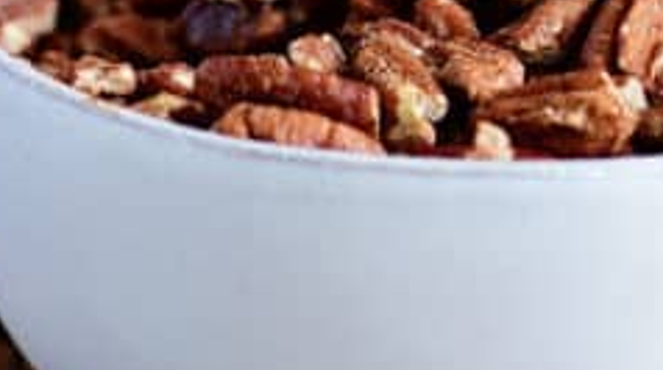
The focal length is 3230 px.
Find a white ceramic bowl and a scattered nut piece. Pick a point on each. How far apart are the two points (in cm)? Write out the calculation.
White ceramic bowl: pixel (452, 260), depth ≈ 31.2 cm
Scattered nut piece: pixel (293, 129), depth ≈ 32.3 cm
Gap across the image ≈ 2.1 cm
Depth gap = 32.3 - 31.2 = 1.1 cm
Distance = √(gap across the image² + depth gap²) = √(2.1² + 1.1²) = 2.4 cm
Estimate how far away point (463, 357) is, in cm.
31.9
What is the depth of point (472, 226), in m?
0.310
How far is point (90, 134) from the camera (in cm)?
31.6
